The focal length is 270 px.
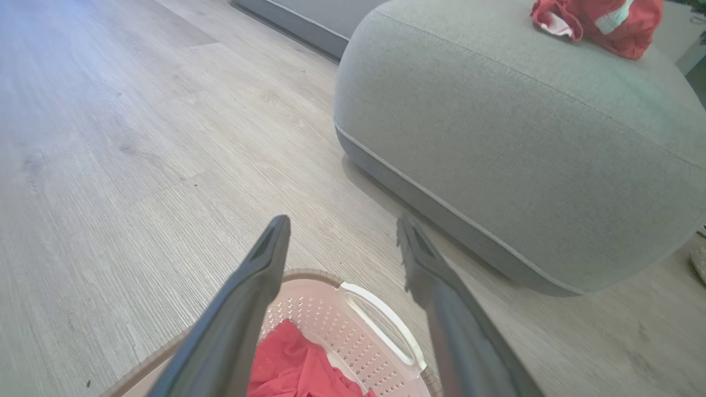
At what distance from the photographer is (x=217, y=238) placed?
0.495 metres

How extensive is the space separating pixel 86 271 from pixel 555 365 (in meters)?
0.791

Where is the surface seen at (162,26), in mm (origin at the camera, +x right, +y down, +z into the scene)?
(-769, -679, 1078)

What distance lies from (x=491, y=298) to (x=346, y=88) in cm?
49.6

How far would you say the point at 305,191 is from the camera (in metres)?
0.612

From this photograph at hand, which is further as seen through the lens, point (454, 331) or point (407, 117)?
point (407, 117)

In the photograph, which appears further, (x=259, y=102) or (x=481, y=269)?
(x=259, y=102)

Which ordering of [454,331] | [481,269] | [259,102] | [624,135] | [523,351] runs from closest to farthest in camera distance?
[454,331] < [624,135] < [523,351] < [481,269] < [259,102]

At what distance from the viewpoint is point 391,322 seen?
27.6cm

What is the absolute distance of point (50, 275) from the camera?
39.5 cm

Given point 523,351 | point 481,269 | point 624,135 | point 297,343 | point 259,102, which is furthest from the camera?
point 259,102

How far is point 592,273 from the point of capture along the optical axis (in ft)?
1.239

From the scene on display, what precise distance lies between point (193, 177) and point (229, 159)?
0.091 m

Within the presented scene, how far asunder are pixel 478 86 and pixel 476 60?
0.036m

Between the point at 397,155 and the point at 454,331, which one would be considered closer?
the point at 454,331

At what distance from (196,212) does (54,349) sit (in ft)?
0.890

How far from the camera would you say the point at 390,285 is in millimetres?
495

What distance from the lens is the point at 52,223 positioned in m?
0.448

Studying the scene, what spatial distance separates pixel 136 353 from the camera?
1.168 feet

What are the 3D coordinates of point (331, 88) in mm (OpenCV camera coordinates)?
(-67, -361, 951)

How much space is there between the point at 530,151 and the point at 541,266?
0.190m

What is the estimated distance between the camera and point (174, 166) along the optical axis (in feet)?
1.934

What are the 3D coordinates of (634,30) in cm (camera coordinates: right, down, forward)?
(40.5, -23.0, 35.6)
